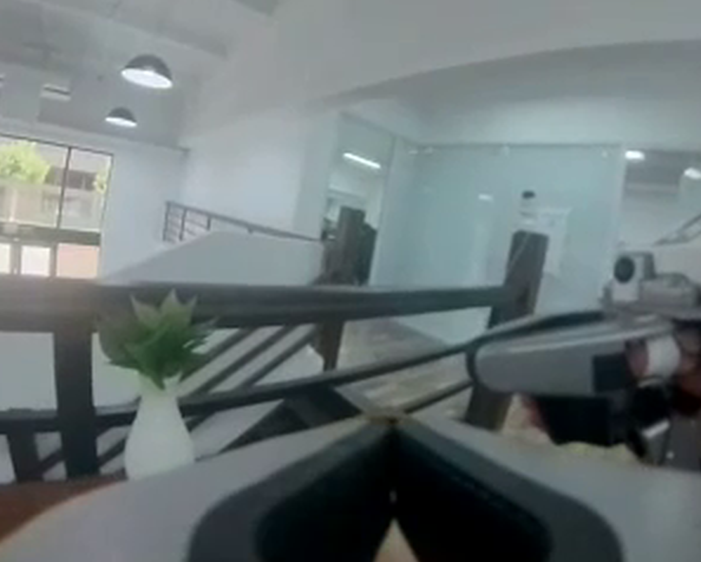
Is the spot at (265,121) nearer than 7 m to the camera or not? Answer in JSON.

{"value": true}

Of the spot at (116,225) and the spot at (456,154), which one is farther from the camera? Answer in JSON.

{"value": "spot at (116,225)"}

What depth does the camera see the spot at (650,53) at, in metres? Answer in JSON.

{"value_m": 1.13}

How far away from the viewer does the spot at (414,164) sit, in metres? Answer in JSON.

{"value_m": 4.77}

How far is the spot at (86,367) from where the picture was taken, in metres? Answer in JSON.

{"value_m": 0.51}

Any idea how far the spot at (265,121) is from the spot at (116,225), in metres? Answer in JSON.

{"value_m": 3.74}

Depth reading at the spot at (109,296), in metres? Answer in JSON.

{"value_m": 0.51}

